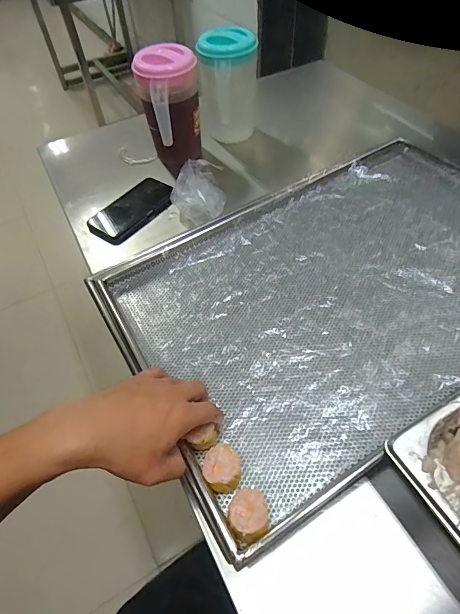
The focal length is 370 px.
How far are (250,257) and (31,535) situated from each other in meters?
1.136

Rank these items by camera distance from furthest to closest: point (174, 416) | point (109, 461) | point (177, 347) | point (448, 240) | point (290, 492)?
1. point (448, 240)
2. point (177, 347)
3. point (290, 492)
4. point (174, 416)
5. point (109, 461)

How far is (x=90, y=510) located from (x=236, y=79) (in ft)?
4.181

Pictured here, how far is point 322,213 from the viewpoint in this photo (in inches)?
24.50

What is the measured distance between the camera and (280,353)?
0.471m

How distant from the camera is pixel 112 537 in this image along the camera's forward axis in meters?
1.185

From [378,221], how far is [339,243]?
0.271 ft

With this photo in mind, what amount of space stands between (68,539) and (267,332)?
3.631 feet

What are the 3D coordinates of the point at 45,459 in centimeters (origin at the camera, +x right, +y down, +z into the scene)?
(-13.9, 11.5, 28.2)

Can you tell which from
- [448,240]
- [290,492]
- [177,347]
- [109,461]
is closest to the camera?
[109,461]

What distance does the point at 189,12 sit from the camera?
2131mm

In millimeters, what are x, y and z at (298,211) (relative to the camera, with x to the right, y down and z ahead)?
(115, -162, 630)

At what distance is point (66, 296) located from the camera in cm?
162.5

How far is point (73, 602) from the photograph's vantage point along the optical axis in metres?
1.103

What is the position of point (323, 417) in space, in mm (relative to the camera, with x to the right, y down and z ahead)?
(103, 123, 413)

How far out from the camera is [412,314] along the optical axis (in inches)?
19.20

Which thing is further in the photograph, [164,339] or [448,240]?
[448,240]

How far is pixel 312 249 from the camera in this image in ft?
1.897

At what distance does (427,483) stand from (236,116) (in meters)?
0.704

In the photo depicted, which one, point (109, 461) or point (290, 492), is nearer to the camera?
point (109, 461)

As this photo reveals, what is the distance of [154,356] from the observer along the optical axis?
0.480 metres

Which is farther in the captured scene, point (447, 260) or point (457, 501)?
point (447, 260)

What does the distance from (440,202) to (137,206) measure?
52.3 centimetres
